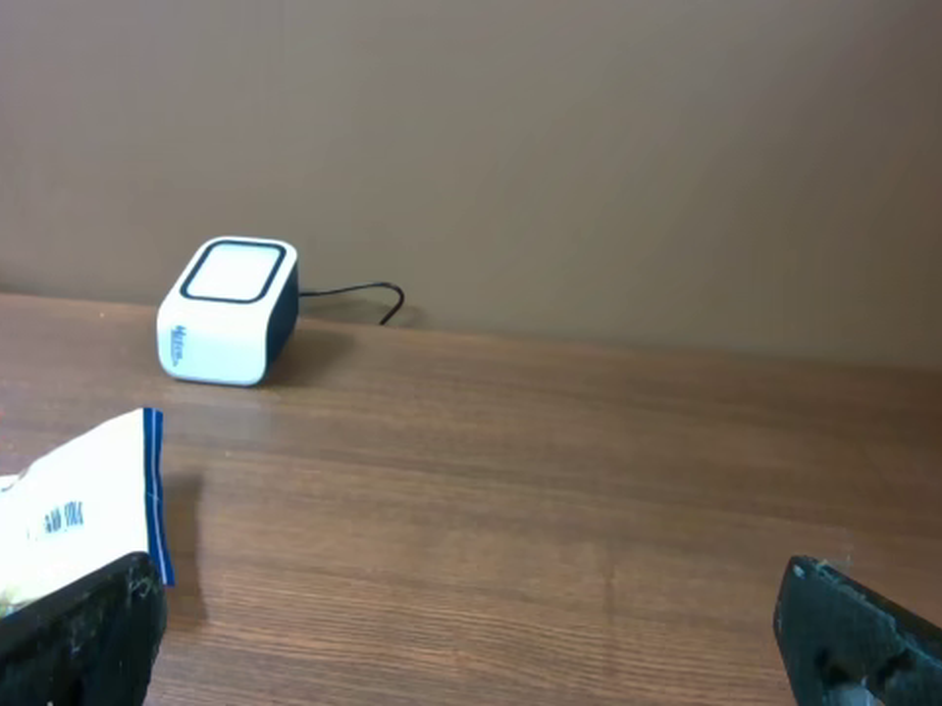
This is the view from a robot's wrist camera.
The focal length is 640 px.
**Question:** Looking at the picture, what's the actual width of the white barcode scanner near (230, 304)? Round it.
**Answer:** 11 centimeters

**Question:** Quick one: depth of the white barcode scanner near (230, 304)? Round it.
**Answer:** 50 centimeters

